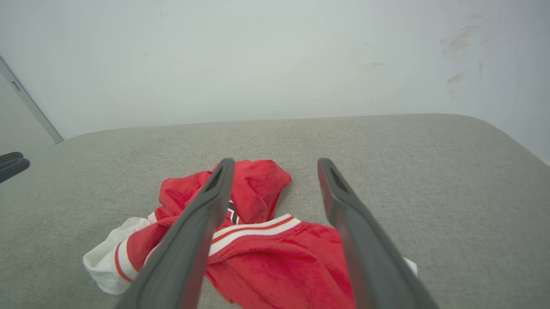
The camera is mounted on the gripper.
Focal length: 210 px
Operator: How distant is the jersey seen at x=258, y=180 from the point at x=353, y=107 (cm)?
Robot: 48.3 centimeters
Operator: From where this photo was taken, how far away is the jersey seen at x=258, y=180 (cm)?
Robot: 24.4 centimeters
Operator: What's the distance between the point at x=336, y=216 and the point at x=137, y=15 (cm)?
Robot: 74.2 centimeters
